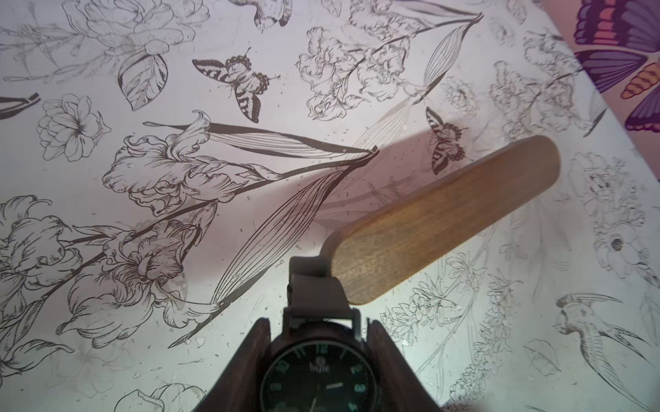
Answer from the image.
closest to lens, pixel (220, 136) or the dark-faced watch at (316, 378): dark-faced watch at (316, 378)
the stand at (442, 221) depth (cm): 17.6
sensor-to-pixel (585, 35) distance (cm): 42.8
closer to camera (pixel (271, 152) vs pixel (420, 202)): pixel (420, 202)
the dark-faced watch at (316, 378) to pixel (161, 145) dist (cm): 24.3
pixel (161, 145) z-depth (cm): 22.8
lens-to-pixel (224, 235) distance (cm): 22.0
